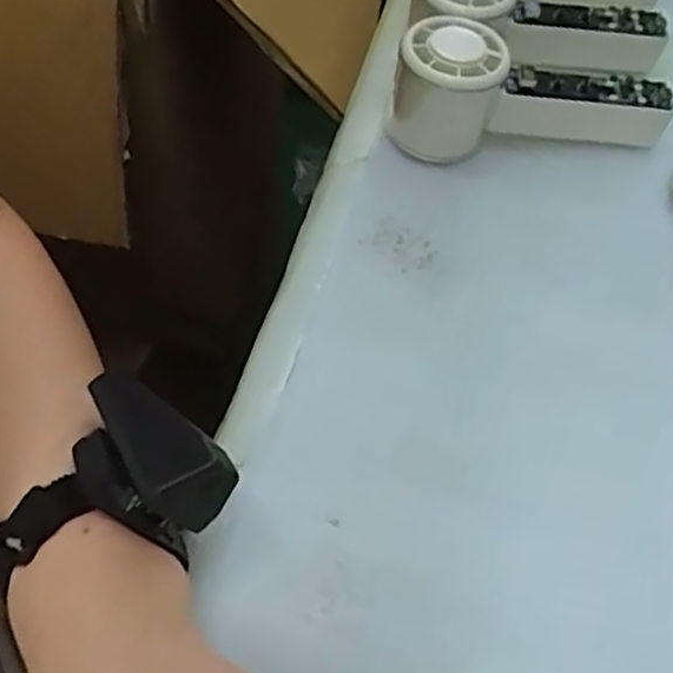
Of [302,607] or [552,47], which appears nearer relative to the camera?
[302,607]

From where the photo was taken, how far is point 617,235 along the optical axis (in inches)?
15.52

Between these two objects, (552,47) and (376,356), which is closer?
(376,356)

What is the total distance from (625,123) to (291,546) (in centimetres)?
28.8

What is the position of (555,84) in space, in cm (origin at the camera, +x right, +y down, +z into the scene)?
(11.6, -13.3, 40.1)

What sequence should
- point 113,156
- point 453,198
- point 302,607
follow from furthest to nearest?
point 113,156 → point 453,198 → point 302,607

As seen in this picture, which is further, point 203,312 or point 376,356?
point 203,312

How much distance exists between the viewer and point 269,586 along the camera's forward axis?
0.998 feet

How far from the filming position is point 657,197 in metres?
0.411

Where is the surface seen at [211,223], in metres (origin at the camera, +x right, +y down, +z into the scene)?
(-0.081, -0.074, 0.493)

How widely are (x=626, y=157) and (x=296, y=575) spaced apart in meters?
0.293

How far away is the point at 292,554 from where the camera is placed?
1.019 feet

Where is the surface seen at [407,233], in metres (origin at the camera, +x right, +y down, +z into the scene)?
(0.037, -0.053, 0.396)

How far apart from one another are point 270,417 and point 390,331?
7.3cm

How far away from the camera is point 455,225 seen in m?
0.393

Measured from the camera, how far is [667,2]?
18.83 inches

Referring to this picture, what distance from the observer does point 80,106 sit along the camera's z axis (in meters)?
0.432

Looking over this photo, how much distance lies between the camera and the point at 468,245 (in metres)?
0.388

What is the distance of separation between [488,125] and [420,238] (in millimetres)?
80

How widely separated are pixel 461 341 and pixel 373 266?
0.213 feet

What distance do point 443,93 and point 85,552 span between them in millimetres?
272

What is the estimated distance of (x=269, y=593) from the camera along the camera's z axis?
0.303 m

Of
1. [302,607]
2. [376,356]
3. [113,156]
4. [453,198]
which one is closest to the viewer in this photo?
[302,607]
